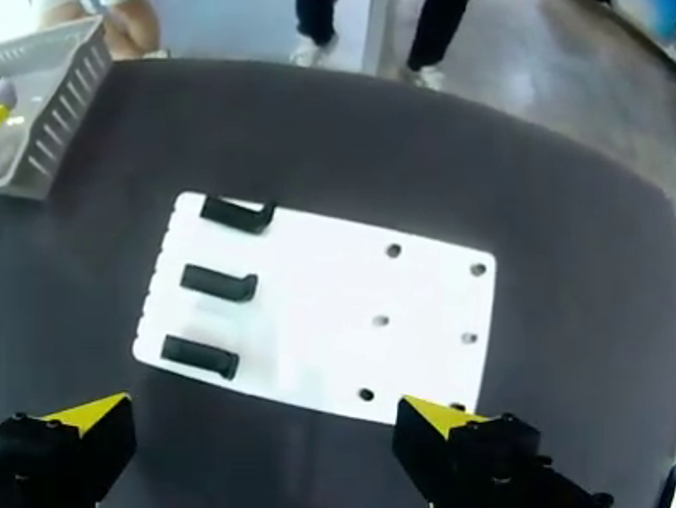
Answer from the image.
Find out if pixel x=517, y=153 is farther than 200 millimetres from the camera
yes
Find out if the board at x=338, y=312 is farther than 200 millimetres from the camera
yes
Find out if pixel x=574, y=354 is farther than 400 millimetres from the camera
no
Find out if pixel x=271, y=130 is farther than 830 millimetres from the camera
no
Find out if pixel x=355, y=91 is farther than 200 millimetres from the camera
yes
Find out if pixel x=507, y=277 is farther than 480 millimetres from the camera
no
